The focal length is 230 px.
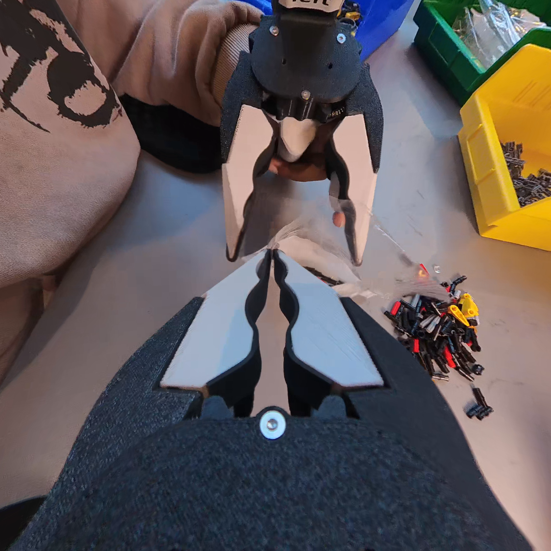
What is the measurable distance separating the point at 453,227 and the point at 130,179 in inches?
14.66

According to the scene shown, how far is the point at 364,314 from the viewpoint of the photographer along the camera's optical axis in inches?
3.43

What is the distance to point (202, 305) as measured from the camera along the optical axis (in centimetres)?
9.1

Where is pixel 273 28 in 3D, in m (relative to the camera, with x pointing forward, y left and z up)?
(0.148, 0.001, 0.158)

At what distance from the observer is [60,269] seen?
20.7 centimetres

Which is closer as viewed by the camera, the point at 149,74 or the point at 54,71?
the point at 54,71

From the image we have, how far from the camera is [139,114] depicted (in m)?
0.258

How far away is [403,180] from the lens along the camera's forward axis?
0.305 metres

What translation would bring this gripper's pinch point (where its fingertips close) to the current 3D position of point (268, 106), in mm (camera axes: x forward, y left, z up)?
(12, 5, 106)

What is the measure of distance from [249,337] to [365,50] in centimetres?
48.3

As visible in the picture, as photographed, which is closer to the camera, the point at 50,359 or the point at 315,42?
the point at 315,42

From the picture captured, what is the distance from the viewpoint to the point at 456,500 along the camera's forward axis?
41 millimetres

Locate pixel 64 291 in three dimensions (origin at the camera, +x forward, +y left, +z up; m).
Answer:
(0.198, 0.181, -0.013)

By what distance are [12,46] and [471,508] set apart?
310 millimetres

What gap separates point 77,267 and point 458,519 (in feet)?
0.890

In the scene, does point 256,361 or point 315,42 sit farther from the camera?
point 315,42

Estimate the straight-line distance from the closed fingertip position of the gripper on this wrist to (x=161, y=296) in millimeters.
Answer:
121

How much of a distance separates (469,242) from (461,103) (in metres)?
0.266

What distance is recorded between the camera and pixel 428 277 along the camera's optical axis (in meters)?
0.242

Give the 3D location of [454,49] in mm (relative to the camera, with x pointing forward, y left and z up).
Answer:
(359, -279, 352)

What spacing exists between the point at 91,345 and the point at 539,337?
434 mm

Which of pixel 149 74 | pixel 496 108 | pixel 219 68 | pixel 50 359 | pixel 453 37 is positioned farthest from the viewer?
pixel 453 37

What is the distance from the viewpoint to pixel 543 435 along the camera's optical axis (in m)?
0.209

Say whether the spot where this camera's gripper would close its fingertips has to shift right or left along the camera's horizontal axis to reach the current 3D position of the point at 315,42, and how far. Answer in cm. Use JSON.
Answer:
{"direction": "right", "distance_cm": 2.6}

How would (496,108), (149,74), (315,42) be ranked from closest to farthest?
(315,42) < (149,74) < (496,108)

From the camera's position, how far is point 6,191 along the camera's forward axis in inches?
6.02

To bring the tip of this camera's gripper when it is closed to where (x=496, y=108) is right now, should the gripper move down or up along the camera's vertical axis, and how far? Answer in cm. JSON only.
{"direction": "up", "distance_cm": 21.7}
